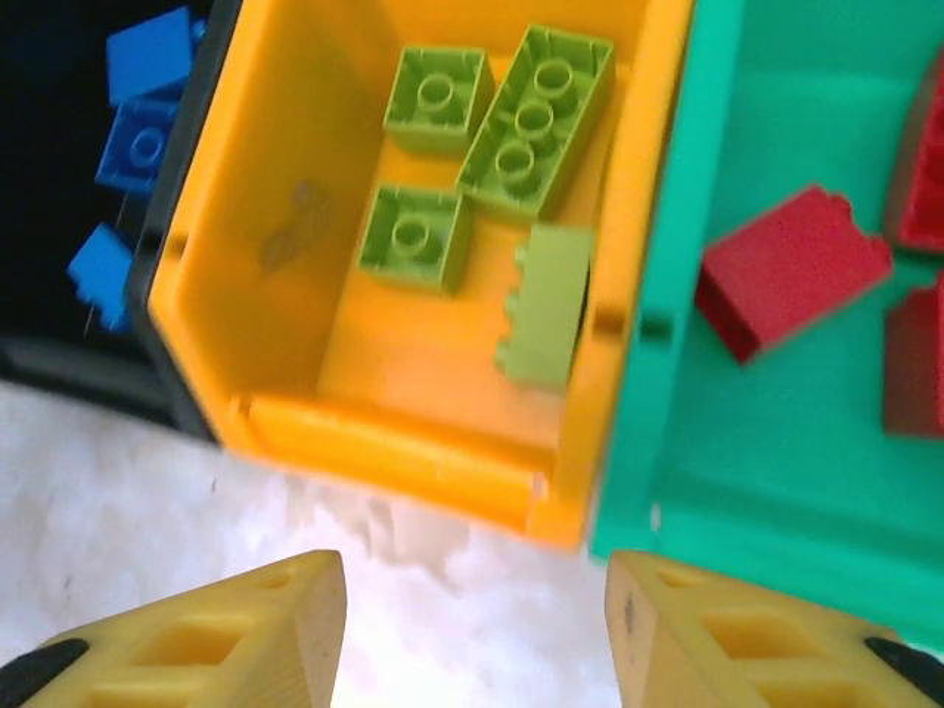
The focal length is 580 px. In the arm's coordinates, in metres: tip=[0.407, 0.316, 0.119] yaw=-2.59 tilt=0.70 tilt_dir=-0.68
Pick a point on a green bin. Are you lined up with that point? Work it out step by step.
Green bin: at (769, 428)
Where the gripper would land if lowered vertically: (543, 537)
Gap right in the image: about 0.066 m
Gap up in the image: about 0.030 m
Image right, in the arm's axes = (cos(yaw), sin(yaw)) = (cos(-2.59), sin(-2.59)) = (-0.852, -0.524)
Image up, in the arm's axes = (-sin(yaw), cos(yaw)) = (0.524, -0.852)
Move = gap right * image right + gap up * image up = 0.066 * (-0.852, -0.524) + 0.030 * (0.524, -0.852) = (-0.041, -0.060) m
Goal = tip + move = (0.407, 0.316) + (-0.041, -0.060) = (0.366, 0.256) m
Distance to move = sqrt((-0.041)^2 + (-0.060)^2) = 0.073 m
Lined up (within 0.02 m)? 0.073 >= 0.02, so no
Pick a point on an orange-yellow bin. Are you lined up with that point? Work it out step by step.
Orange-yellow bin: at (282, 193)
Where the gripper would land if lowered vertically: (543, 537)
Gap right in the image: about -0.074 m
Gap up in the image: about 0.102 m
Image right, in the arm's axes = (cos(yaw), sin(yaw)) = (cos(-2.59), sin(-2.59)) = (-0.852, -0.524)
Image up, in the arm's axes = (-sin(yaw), cos(yaw)) = (0.524, -0.852)
Move = gap right * image right + gap up * image up = -0.074 * (-0.852, -0.524) + 0.102 * (0.524, -0.852) = (0.116, -0.048) m
Goal = tip + move = (0.407, 0.316) + (0.116, -0.048) = (0.523, 0.268) m
Distance to move = sqrt(0.116^2 + (-0.048)^2) = 0.126 m
Lined up (within 0.02 m)? 0.126 >= 0.02, so no
